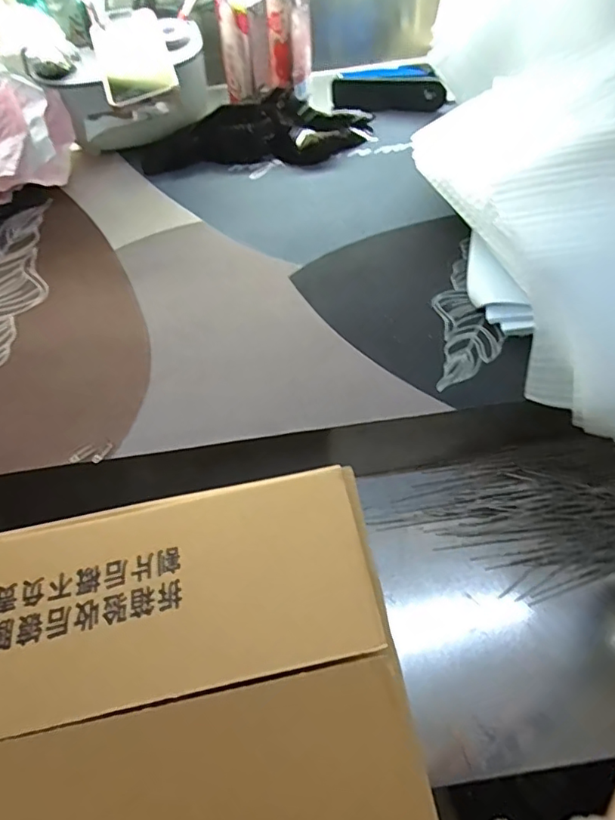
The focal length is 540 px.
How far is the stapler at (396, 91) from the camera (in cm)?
75.0
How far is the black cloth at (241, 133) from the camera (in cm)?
70.8
